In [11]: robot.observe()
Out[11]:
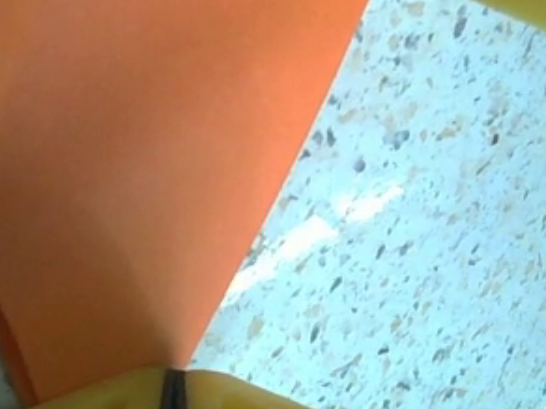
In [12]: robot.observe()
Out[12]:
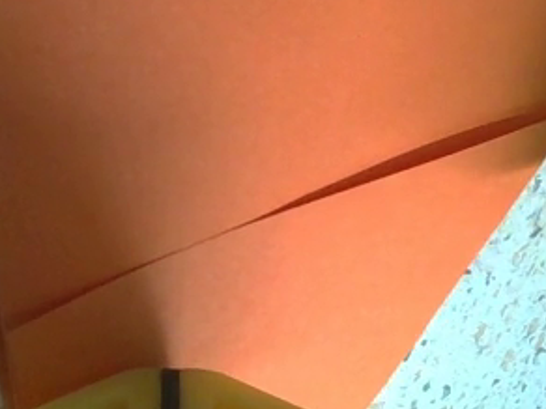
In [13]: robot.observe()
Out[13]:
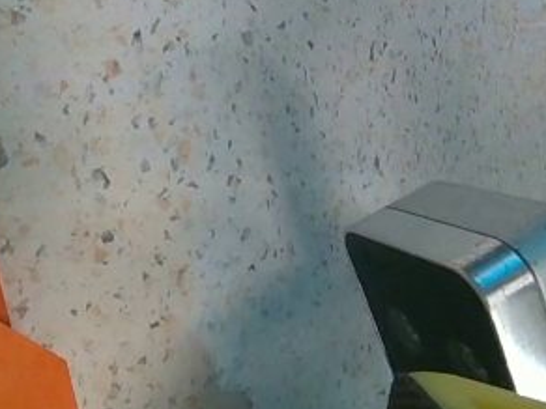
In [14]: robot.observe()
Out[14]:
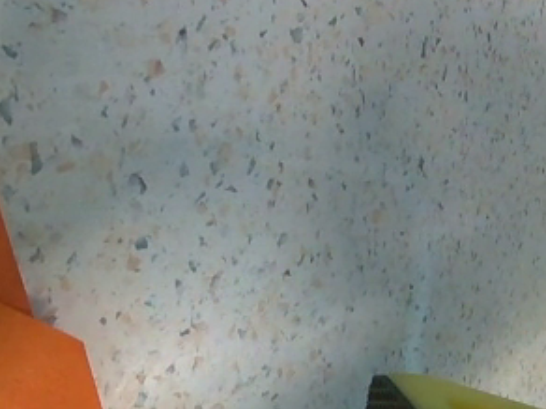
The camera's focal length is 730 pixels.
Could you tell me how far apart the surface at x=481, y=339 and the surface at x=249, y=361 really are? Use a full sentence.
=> The distance separating the surface at x=481, y=339 and the surface at x=249, y=361 is roughly 13.8 centimeters.
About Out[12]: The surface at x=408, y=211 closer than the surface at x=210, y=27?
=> No
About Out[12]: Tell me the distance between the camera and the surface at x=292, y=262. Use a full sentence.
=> The surface at x=292, y=262 is at a depth of 10.6 centimeters.
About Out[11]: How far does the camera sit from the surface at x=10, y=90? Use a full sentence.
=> The distance between the camera and the surface at x=10, y=90 comes out to 6.2 centimeters.
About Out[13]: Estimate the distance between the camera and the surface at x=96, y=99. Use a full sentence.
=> From where the picture was taken, the surface at x=96, y=99 is about 12.2 centimeters away.
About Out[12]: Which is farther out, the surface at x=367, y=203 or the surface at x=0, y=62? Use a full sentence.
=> As for the surface at x=367, y=203 and the surface at x=0, y=62, the farther away is the surface at x=367, y=203.
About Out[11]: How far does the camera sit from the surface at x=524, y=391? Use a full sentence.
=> The camera sees the surface at x=524, y=391 at a depth of 19.0 centimeters.
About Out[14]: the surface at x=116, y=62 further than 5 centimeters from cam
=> Yes
